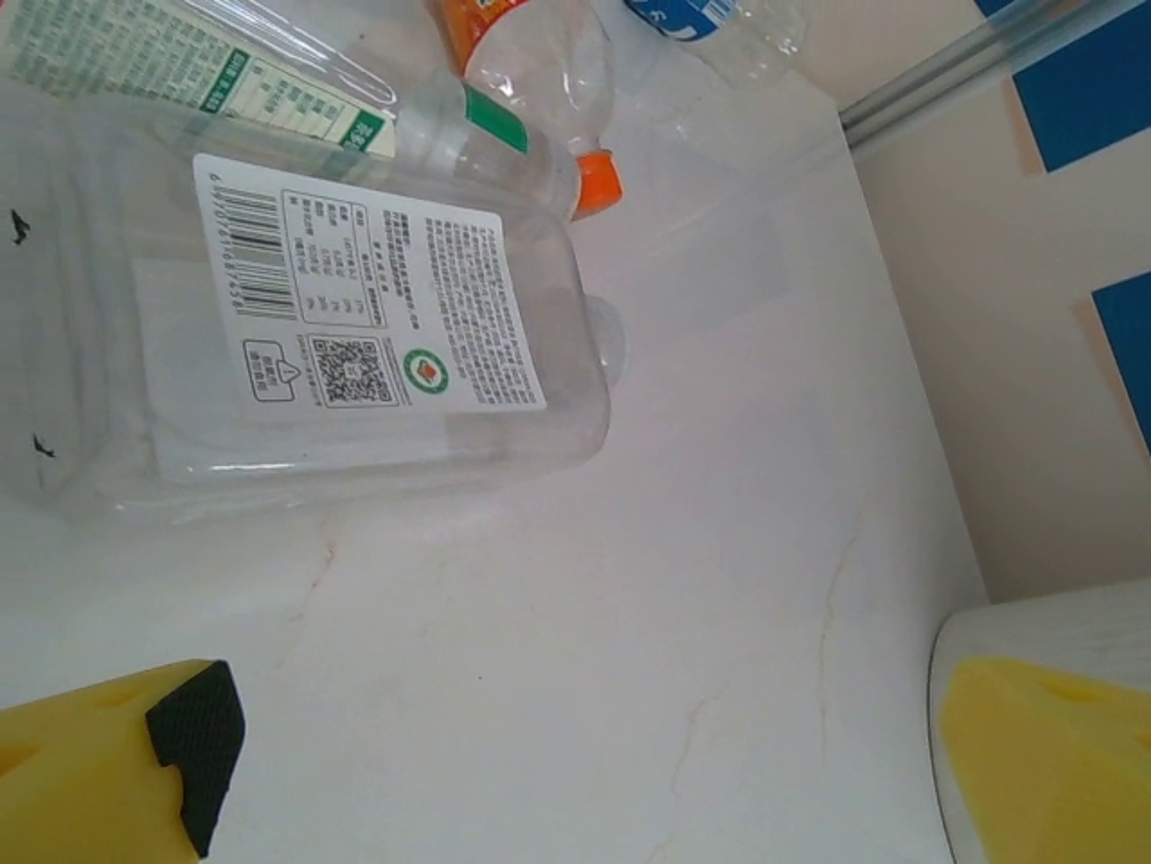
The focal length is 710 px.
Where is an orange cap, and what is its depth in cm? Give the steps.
Position in the image: (601, 189)
Opposite edges: (587, 153), (601, 209)
Size in the image = √((601 − 587)² + (209 − 153)²) = 58 px
Physical size ≈ 2.2 cm
Depth = focal length × physical size ÷ size in the image = 710 × 2.2 ÷ 58 = 26.9 cm
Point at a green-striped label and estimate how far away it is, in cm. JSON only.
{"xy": [490, 116], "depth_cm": 22.5}
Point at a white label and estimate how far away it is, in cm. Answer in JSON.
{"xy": [369, 301], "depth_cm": 16.9}
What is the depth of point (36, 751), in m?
0.069
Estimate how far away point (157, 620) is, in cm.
16.2
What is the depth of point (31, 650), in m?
0.144
